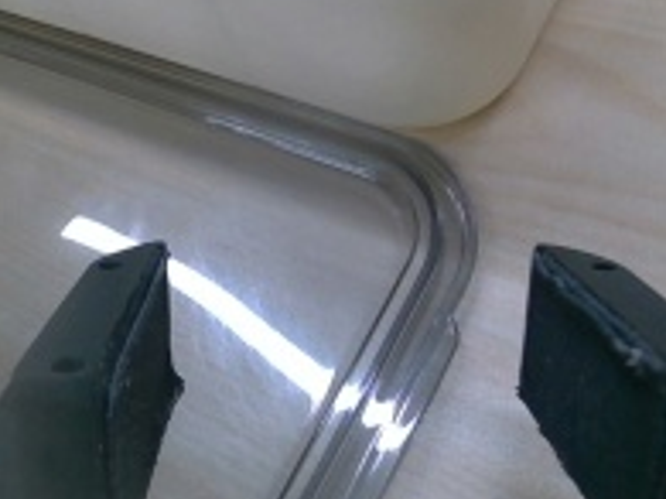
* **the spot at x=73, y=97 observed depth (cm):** 20
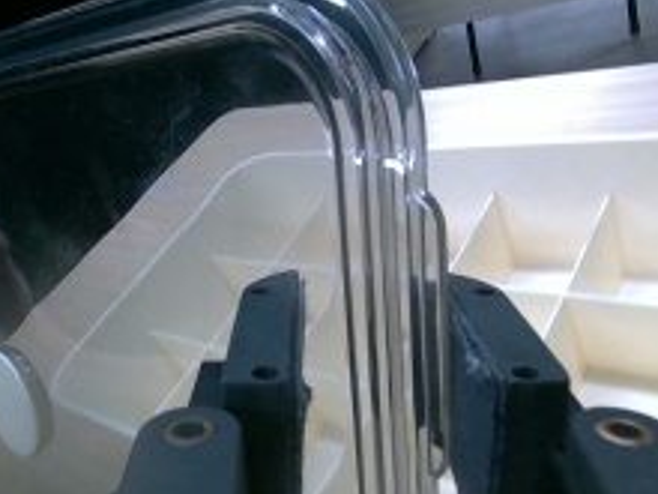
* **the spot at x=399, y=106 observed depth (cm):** 9
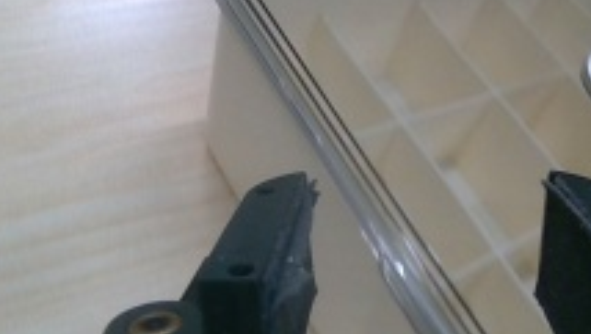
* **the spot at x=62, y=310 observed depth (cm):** 21
